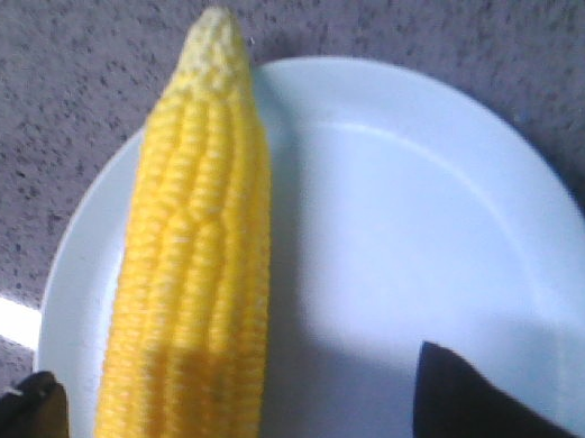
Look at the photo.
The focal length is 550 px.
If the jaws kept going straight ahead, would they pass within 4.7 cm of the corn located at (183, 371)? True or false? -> True.
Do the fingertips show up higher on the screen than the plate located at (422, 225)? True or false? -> False.
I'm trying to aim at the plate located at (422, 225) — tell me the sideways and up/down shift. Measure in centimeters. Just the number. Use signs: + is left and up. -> (-5.4, 2.1)
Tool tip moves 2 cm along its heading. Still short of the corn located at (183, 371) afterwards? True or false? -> True.
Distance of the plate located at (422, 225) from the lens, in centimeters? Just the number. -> 16.7
